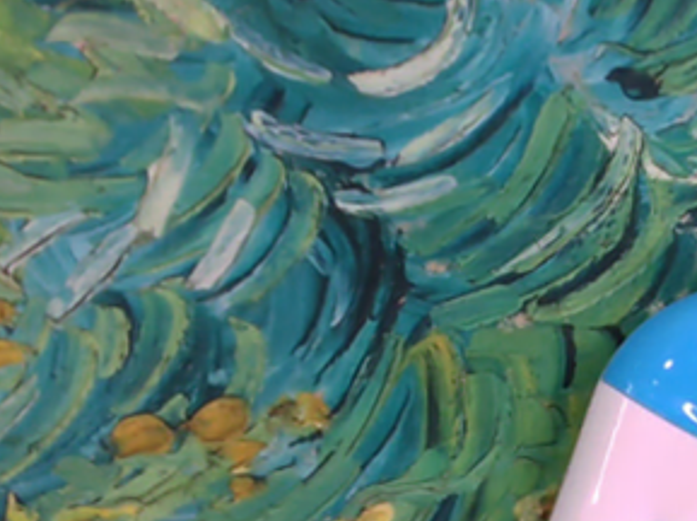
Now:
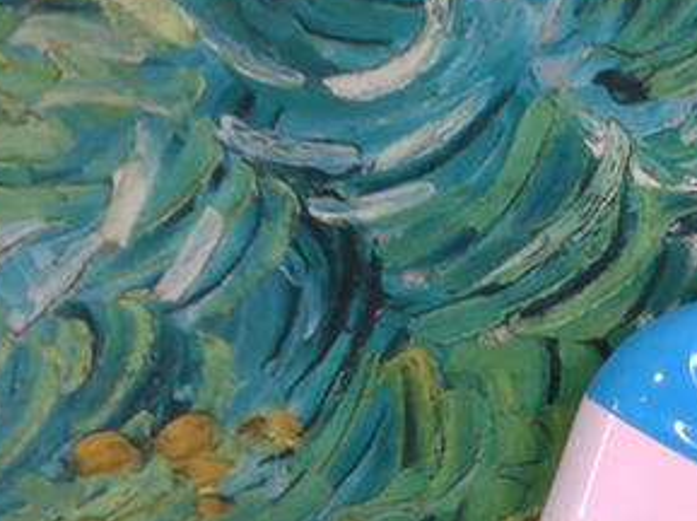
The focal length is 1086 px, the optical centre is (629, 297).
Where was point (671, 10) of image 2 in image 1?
[681, 9]
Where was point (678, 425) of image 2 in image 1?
[688, 407]
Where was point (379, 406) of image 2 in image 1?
[404, 390]
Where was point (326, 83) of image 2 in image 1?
[352, 79]
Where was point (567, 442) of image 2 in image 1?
[583, 425]
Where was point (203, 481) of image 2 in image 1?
[237, 461]
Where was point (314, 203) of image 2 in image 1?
[341, 196]
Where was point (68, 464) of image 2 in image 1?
[107, 446]
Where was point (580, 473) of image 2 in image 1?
[596, 454]
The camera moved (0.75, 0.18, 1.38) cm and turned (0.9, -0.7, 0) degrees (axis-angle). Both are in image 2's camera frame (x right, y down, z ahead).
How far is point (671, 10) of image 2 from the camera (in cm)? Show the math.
Match in image 1: (681, 9)
Lens distortion: small
Corrected for the turn = (681, 9) rotated by (-0.9, 0.7, 0) degrees = (694, 27)
Shift in x = 694 − 671 = 23 px
Pixels from centre = 694 − 629 = 65 px
Depth = (focal length × move right − pixels from centre × move ahead) ÷ shift = (1086 × 0.75 − 65 × 1.38) ÷ 23 = (814.5 − 89.7) ÷ 23 = 724.8 ÷ 23 = 31.5 cm
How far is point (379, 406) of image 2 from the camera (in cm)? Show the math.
Match in image 1: (404, 390)
Lens distortion: small
Corrected for the turn = (404, 390) rotated by (-0.9, 0.7, 0) degrees = (417, 407)
Shift in x = 417 − 379 = 38 px
Pixels from centre = 417 − 629 = -212 px
Depth = (focal length × move right − pixels from centre × move ahead) ÷ shift = (1086 × 0.75 − (-212) × 1.38) ÷ 38 = (814.5 − (-292.56)) ÷ 38 = 1107.06 ÷ 38 = 29.1 cm
